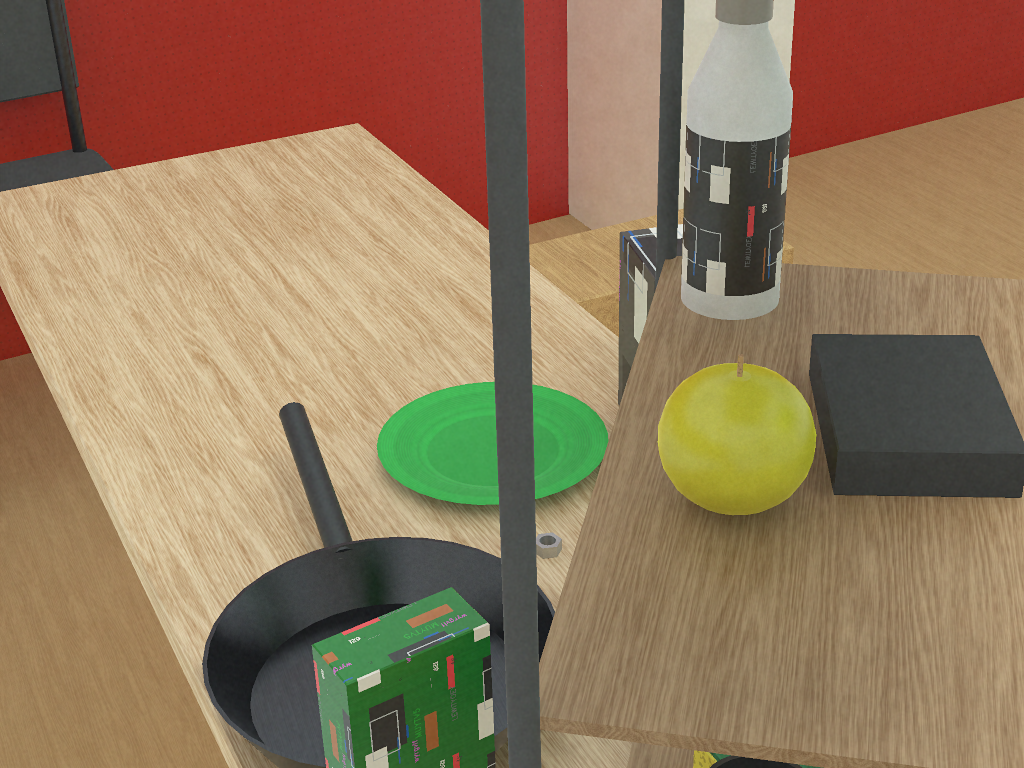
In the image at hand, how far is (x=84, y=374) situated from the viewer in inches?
56.77

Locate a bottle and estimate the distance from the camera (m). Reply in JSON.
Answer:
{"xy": [736, 168], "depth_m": 0.811}

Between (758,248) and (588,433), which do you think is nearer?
(758,248)

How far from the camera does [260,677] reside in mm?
1052

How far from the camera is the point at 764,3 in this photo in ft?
2.567

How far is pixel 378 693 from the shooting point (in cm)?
79.7

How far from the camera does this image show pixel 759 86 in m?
0.794

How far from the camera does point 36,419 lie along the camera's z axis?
2.974m

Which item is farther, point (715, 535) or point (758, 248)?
point (758, 248)

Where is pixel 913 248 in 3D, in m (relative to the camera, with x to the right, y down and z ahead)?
(0.939, -0.317, 3.545)

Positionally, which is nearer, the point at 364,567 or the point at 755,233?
the point at 755,233

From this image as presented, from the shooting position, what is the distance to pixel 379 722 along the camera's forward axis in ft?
2.647

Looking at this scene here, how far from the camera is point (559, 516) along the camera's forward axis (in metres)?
1.218

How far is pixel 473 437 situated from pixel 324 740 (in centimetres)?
50.3

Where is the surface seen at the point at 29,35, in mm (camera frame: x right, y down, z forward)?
(-897, -648, 2820)

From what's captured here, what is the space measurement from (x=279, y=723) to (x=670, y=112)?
1.559 ft

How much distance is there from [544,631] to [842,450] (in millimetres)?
398

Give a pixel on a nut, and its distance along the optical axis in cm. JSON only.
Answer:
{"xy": [548, 545], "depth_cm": 116.7}

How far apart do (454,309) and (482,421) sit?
229 millimetres
